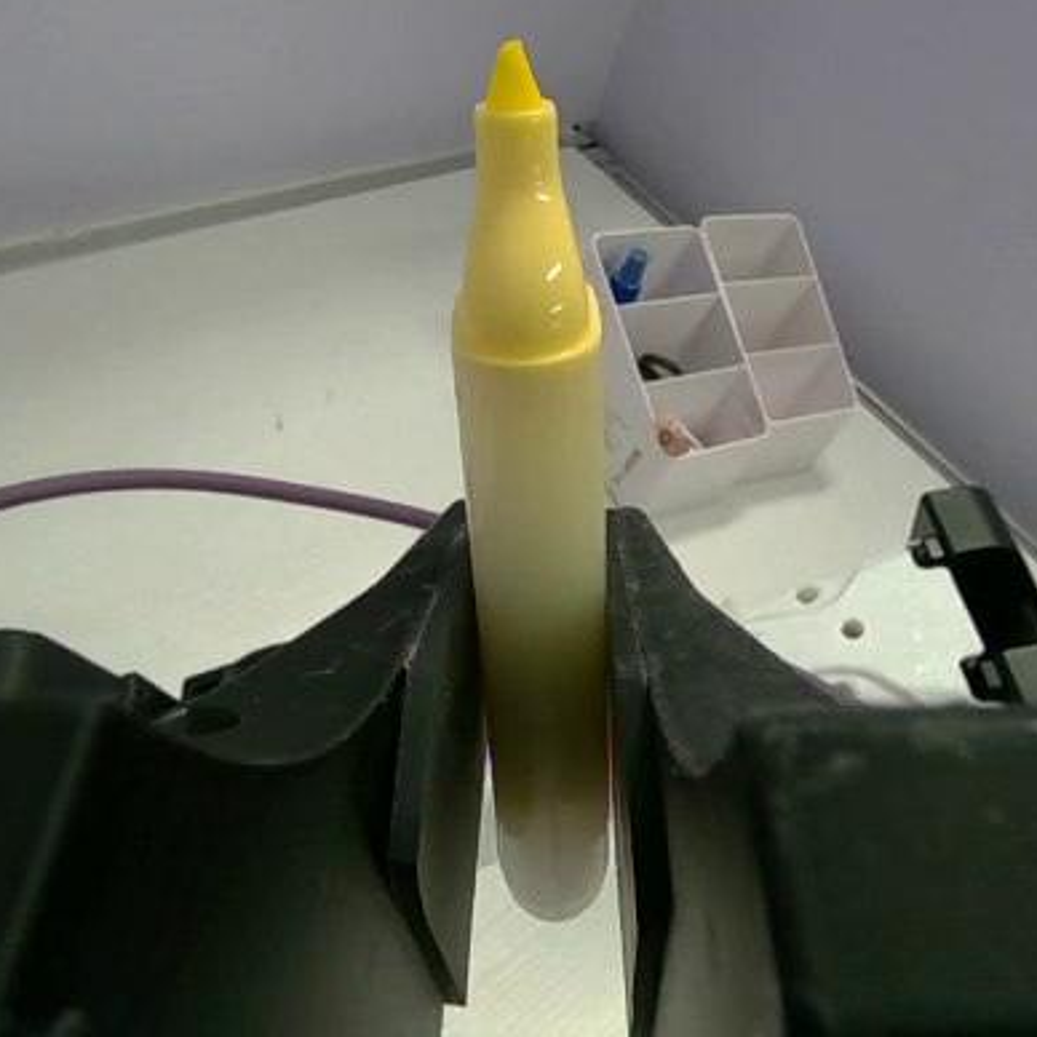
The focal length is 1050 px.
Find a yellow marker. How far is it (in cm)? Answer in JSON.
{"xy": [525, 322], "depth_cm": 9.8}
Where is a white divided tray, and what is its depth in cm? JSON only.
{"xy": [733, 303], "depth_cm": 77.0}
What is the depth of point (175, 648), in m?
0.544
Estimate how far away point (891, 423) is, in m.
0.925
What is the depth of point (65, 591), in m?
0.544
